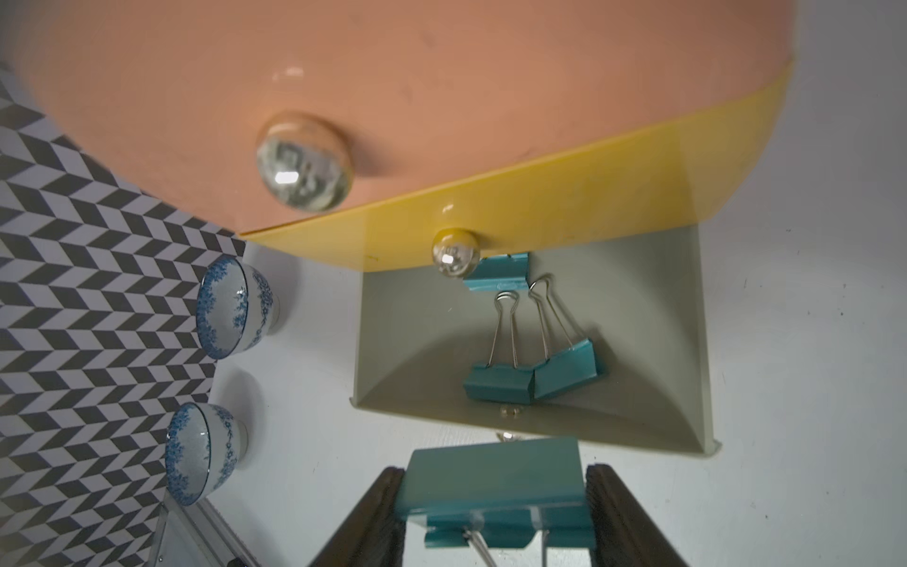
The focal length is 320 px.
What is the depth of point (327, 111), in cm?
6.5
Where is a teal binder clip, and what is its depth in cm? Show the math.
Location: (571, 369)
Endpoints: (529, 290), (572, 388)
Size in pixels = sqrt((572 - 529)**2 + (388 - 290)**2) = 107 px
Actual size ~ 7.3 cm
Depth = focal length * actual size / size in pixels = 320 * 7.3 / 107 = 21.8 cm
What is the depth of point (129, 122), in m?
0.07
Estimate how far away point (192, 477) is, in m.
0.42
